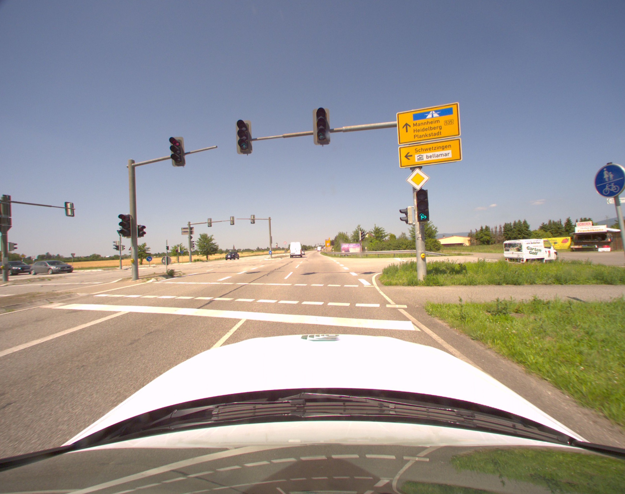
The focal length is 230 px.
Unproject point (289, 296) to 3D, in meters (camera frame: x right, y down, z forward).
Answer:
(-0.83, 1.54, 7.17)

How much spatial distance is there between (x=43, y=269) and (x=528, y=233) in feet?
360

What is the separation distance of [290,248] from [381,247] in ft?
56.1

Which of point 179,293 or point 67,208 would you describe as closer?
point 179,293

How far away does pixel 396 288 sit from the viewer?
7.98 meters

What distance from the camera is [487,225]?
258 ft

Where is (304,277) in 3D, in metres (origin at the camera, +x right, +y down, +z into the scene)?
(-0.62, 1.56, 11.37)

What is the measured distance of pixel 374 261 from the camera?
2070 centimetres

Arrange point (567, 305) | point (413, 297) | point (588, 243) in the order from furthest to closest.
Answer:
point (588, 243) > point (413, 297) > point (567, 305)

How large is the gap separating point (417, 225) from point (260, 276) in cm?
3339

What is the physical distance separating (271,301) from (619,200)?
13205mm

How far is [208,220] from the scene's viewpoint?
122ft

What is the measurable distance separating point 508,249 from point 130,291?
19259 millimetres

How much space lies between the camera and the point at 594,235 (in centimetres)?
2863

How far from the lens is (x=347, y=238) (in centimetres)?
6507

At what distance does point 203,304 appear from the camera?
21.2 ft

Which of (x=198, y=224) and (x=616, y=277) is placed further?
(x=198, y=224)

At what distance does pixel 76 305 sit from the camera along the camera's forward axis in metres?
6.82

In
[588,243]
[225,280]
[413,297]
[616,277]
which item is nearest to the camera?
[413,297]

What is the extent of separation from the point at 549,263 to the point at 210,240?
67510mm

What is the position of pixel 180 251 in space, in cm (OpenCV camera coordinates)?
(-3150, 133, 5404)

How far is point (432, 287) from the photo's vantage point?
26.1ft

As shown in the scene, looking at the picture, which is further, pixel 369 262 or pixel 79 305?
pixel 369 262
